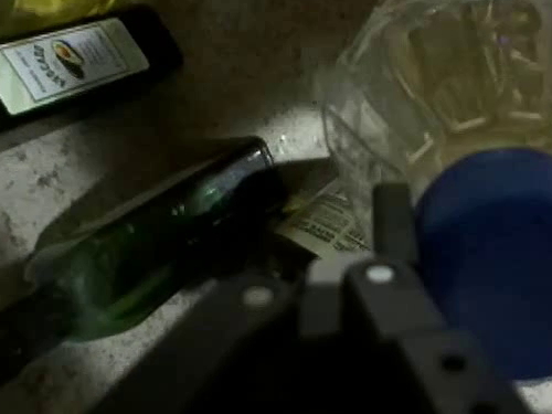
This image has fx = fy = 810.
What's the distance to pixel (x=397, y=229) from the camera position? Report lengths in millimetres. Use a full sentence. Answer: The camera is separated from pixel (x=397, y=229) by 143mm.
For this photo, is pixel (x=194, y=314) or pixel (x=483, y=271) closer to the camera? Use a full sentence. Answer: The nearer to the camera, of pixel (x=194, y=314) and pixel (x=483, y=271), is pixel (x=194, y=314).
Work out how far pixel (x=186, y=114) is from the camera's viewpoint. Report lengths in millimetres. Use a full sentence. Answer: The image puts pixel (x=186, y=114) at a depth of 618mm.
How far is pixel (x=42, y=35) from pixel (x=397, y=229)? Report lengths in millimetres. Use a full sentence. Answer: Taking depth into account, pixel (x=42, y=35) and pixel (x=397, y=229) are 418mm apart.
